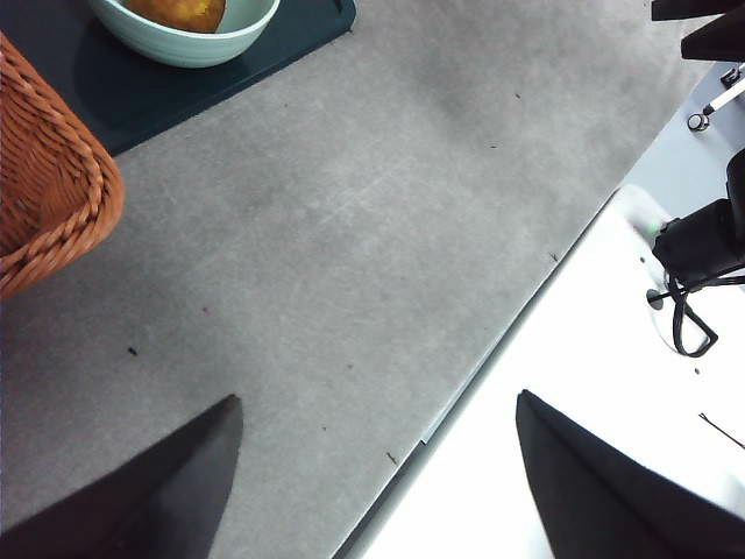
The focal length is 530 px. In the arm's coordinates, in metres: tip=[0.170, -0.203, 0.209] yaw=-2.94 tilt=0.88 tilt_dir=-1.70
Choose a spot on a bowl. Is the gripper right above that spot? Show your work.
Bowl: at (184, 49)
Where the gripper would land: (253, 485)
Offset right in the picture ~ -0.073 m
Offset up in the picture ~ 0.227 m
Picture right, in the arm's axes = (cos(yaw), sin(yaw)) = (cos(-2.94), sin(-2.94)) = (-0.980, -0.200)
Picture up, in the arm's axes = (-sin(yaw), cos(yaw)) = (0.200, -0.980)
Move = offset right * picture right + offset up * picture up = -0.073 * (-0.980, -0.200) + 0.227 * (0.200, -0.980) = (0.117, -0.208) m
Target = tip + move = (0.170, -0.203) + (0.117, -0.208) = (0.287, -0.411) m
Distance to move = sqrt(0.117**2 + (-0.208)**2) = 0.239 m
Lined up (within 0.02 m)? 0.239 >= 0.02, so no
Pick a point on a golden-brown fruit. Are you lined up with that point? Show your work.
Golden-brown fruit: at (198, 22)
Where the gripper would land: (253, 485)
Offset right in the picture ~ -0.070 m
Offset up in the picture ~ 0.259 m
Picture right, in the arm's axes = (cos(yaw), sin(yaw)) = (cos(-2.94), sin(-2.94)) = (-0.980, -0.200)
Picture up, in the arm's axes = (-sin(yaw), cos(yaw)) = (0.200, -0.980)
Move = offset right * picture right + offset up * picture up = -0.070 * (-0.980, -0.200) + 0.259 * (0.200, -0.980) = (0.120, -0.240) m
Target = tip + move = (0.170, -0.203) + (0.120, -0.240) = (0.290, -0.443) m
Distance to move = sqrt(0.120**2 + (-0.240)**2) = 0.268 m
Lined up (within 0.02 m)? 0.268 >= 0.02, so no
